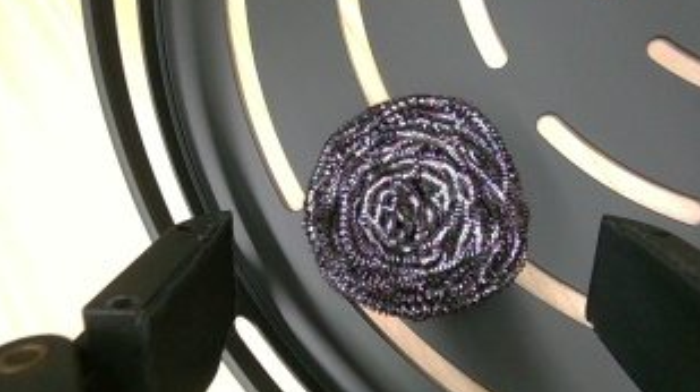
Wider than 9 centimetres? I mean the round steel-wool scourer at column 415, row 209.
no
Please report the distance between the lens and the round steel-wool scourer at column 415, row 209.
Looks like 12.0 centimetres.
